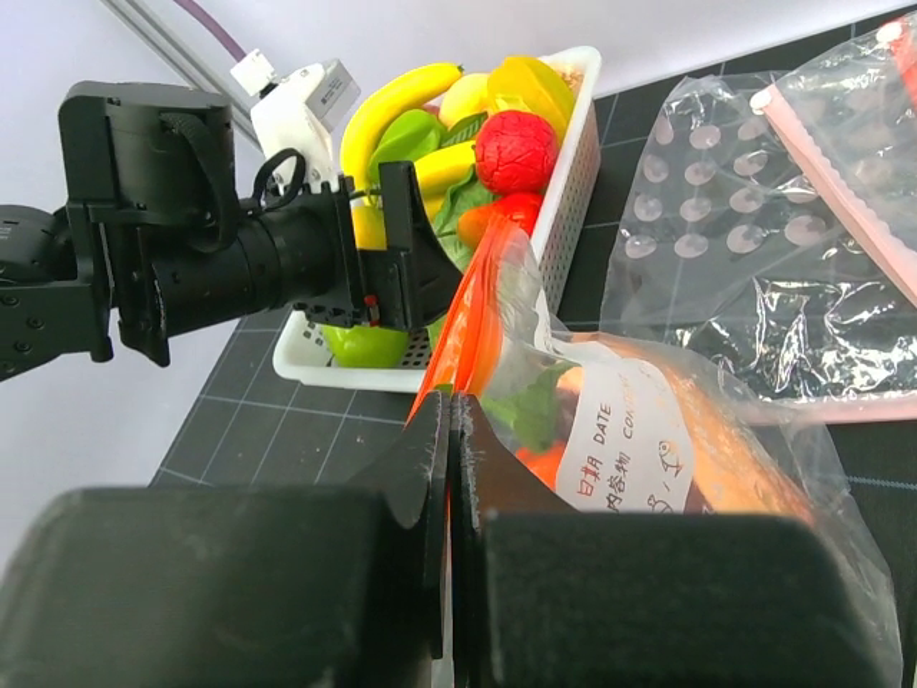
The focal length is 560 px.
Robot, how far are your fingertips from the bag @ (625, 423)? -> 54 mm
